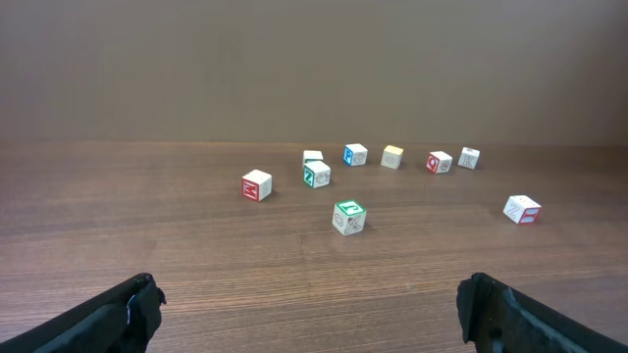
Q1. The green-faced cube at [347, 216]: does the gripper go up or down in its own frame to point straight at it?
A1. down

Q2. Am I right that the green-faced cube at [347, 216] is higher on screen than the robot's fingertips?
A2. yes

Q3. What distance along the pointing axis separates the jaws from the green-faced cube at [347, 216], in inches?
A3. 10.0

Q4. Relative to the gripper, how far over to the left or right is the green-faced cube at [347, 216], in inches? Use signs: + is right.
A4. 1.6

